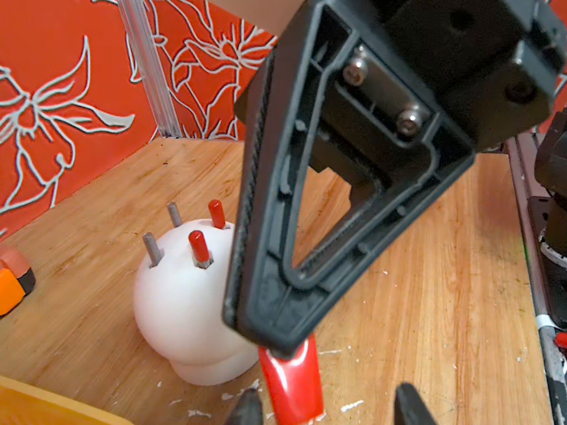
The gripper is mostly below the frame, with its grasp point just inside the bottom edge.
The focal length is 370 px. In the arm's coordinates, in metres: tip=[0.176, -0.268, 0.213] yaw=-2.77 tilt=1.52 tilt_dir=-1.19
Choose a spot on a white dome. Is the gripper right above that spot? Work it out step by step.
White dome: pixel (187, 307)
Where the gripper would land: (323, 403)
Error right in the picture ~ -0.114 m
Error up in the picture ~ 0.143 m
Picture right, in the arm's axes = (cos(yaw), sin(yaw)) = (cos(-2.77), sin(-2.77)) = (-0.932, -0.363)
Picture up, in the arm's axes = (-sin(yaw), cos(yaw)) = (0.363, -0.932)
Move = error right * picture right + error up * picture up = -0.114 * (-0.932, -0.363) + 0.143 * (0.363, -0.932) = (0.158, -0.092) m
Goal = tip + move = (0.176, -0.268) + (0.158, -0.092) = (0.334, -0.360) m
Length of the move = sqrt(0.158**2 + (-0.092)**2) = 0.183 m
Lined up (within 0.02 m)? 0.183 >= 0.02, so no
